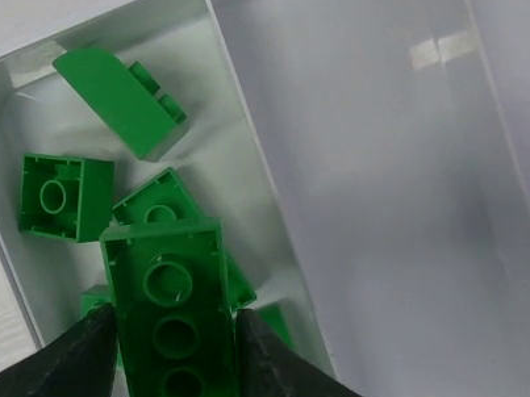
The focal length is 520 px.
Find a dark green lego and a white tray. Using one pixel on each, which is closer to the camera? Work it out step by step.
Dark green lego: pixel (166, 268), depth ~ 13.7 cm
White tray: pixel (345, 146), depth ~ 21.0 cm
Compare the depths: 13.7 < 21.0
Closer to the camera: dark green lego
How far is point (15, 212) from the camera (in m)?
0.209
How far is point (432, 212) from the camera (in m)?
0.210
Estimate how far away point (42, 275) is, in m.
0.213
